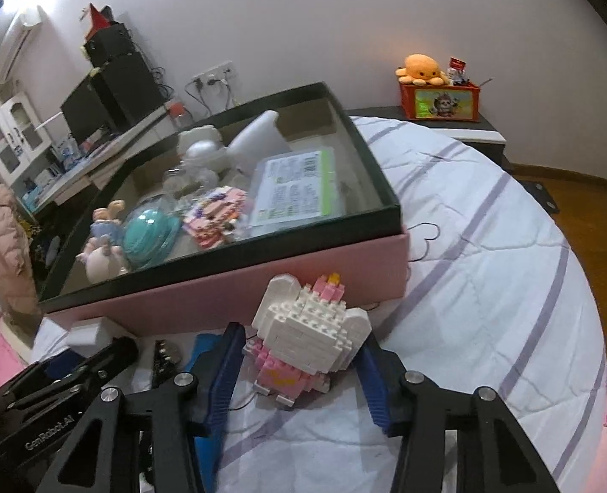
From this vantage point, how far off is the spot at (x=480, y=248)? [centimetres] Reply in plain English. The camera is separated from the spot at (x=480, y=248) by 12.9 cm.
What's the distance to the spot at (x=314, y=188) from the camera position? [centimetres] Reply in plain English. As far as I can tell, the spot at (x=314, y=188) is 14.8 cm from the camera.
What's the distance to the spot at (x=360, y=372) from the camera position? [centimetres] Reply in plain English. The spot at (x=360, y=372) has a depth from the camera of 9.5 cm.
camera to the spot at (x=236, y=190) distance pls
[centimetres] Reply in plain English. Seen from the camera, the spot at (x=236, y=190) lies at a depth of 18.7 cm.
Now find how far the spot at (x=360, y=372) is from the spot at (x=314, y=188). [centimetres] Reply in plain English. The spot at (x=360, y=372) lies at a distance from the spot at (x=314, y=188) of about 10.1 cm.
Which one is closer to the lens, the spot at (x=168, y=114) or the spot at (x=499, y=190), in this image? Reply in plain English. Checking the spot at (x=168, y=114) against the spot at (x=499, y=190), the one with less depth is the spot at (x=499, y=190).
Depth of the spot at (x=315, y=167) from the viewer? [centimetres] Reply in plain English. The spot at (x=315, y=167) sits 16.3 cm from the camera.
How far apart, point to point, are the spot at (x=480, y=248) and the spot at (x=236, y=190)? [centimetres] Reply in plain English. From the spot at (x=480, y=248) to the spot at (x=236, y=190) it is 16.9 cm.
